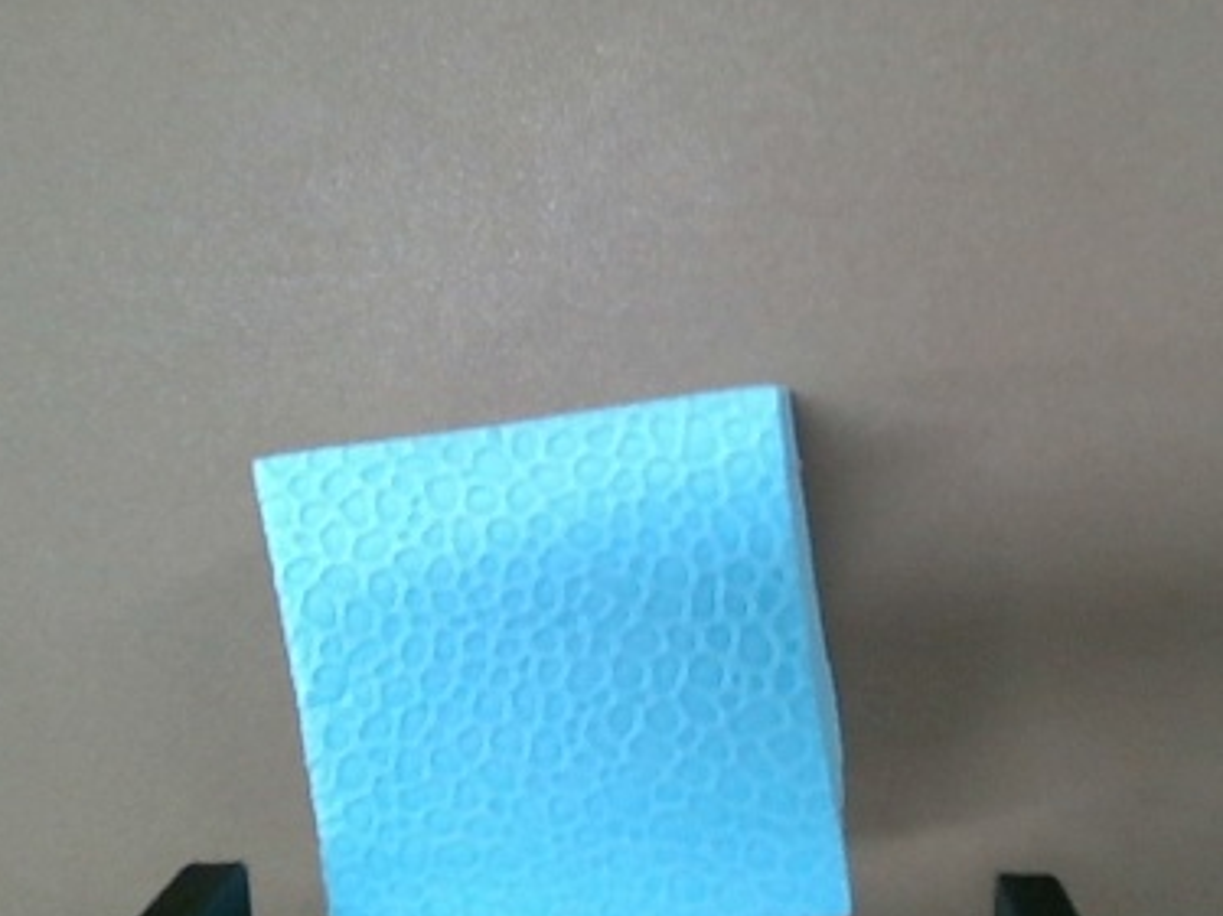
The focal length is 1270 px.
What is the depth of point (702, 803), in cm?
14.1
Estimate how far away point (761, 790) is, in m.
0.141
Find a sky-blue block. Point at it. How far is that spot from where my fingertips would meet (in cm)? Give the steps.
Where the fingertips would meet: pixel (633, 897), depth: about 16.4 cm
Sky-blue block: pixel (552, 620), depth: about 14.3 cm
Forward = object depth - fingertip depth = 14.3 - 16.4 = -2.1 cm
Right of the fingertips: about -0.8 cm
Down from the fingertips: about -3.9 cm
Straight-line distance = sqrt(forward^2 + right^2 + down^2) = sqrt((-2.1)^2 + (-0.8)^2 + (-3.9)^2) = 4.5 cm
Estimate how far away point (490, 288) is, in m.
0.203
